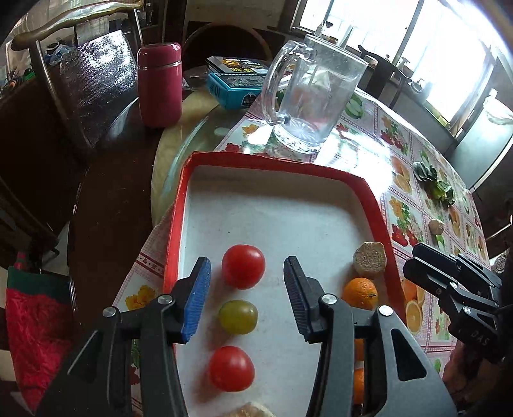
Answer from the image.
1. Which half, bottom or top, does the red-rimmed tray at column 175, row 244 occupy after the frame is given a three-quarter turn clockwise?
Bottom
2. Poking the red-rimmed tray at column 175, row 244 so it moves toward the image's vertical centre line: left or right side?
Left
